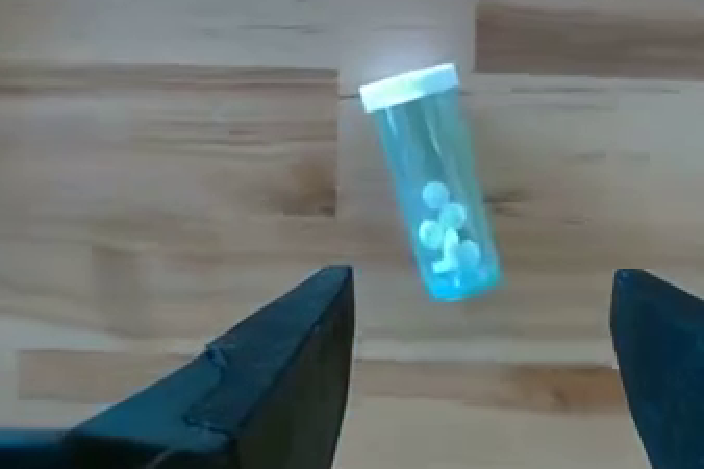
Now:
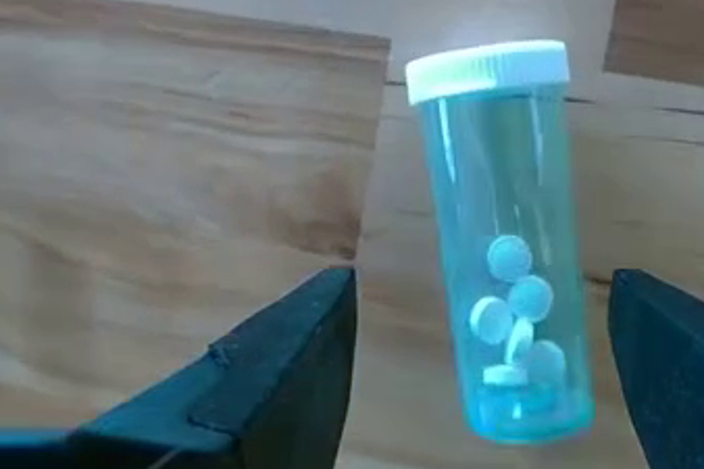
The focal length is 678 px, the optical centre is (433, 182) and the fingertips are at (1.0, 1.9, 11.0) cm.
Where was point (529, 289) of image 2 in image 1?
[450, 211]
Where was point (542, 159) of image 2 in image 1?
[451, 134]
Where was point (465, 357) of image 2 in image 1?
[421, 261]
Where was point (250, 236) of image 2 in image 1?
[258, 213]
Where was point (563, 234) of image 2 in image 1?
[469, 176]
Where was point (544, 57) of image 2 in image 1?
[445, 74]
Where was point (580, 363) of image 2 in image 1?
[490, 250]
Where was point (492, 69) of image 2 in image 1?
[416, 86]
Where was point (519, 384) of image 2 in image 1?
[455, 268]
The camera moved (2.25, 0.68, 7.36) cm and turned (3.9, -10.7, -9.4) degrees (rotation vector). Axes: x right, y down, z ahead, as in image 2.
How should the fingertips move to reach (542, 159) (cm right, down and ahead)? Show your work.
Same point in image 1: (451, 134)
Lens distortion: small
With the camera's turn undone = (451, 134) rotated by (-3.9, 10.7, 9.4) degrees = (583, 194)
Parallax in x = 583 - 542 = 41 px
Pixels from centre = 583 - 433 = 150 px
Depth = (focal length × move right - pixels from centre × move ahead) / parallax = (678 × 2.25 - 150 × 7.36) / 41 = (1525.5 - 1104) / 41 = 421.5 / 41 = 10.3 cm
Right of the camera = (x - centre x) × depth / focal length = (542 - 433) × 10.3 / 678 = 1.7 cm
Down from the camera = (y - centre y) × depth / focal length = (159 - 182) × 10.3 / 678 = -0.3 cm
From the fingertips = (right, down, depth) - fingertips = (1.7, -0.3, 10.3) - (1.0, 1.9, 11.0) = (0.7, -2.2, -0.7) cm
Is that point where the fingertips would close? no
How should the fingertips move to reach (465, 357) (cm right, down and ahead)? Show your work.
Same point in image 1: (421, 261)
Lens distortion: small
With the camera's turn undone = (421, 261) rotated by (-3.9, 10.7, 9.4) degrees = (532, 317)
Parallax in x = 532 - 465 = 67 px
Pixels from centre = 532 - 433 = 99 px
Depth = (focal length × move right - pixels from centre × move ahead) / parallax = (678 × 2.25 - 99 × 7.36) / 67 = (1525.5 - 728.64) / 67 = 796.86 / 67 = 11.9 cm
Right of the camera = (x - centre x) × depth / focal length = (465 - 433) × 11.9 / 678 = 0.6 cm
Down from the camera = (y - centre y) × depth / focal length = (357 - 182) × 11.9 / 678 = 3.1 cm
From the fingertips = (right, down, depth) - fingertips = (0.6, 3.1, 11.9) - (1.0, 1.9, 11.0) = (-0.4, 1.2, 0.9) cm
Is that point where the fingertips would close? maybe
